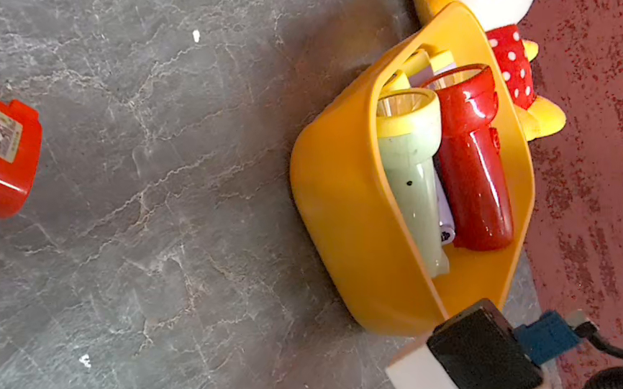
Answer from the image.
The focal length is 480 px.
From the viewpoint of this shot, is the spot at pixel (416,162) under 24 cm away? True or false?
False.
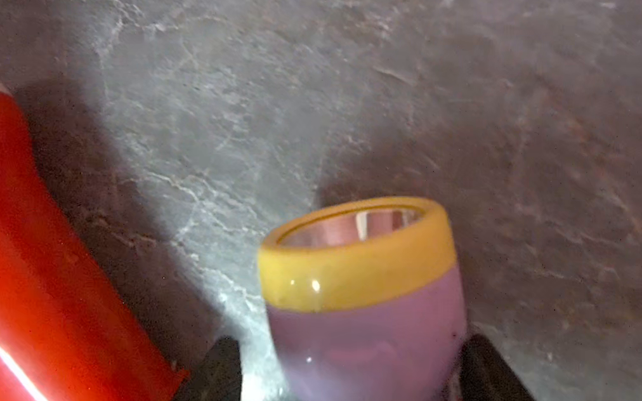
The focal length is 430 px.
From the viewpoint of this shot, is the spot at pixel (86,216) under 7 cm away? True or false?
False.
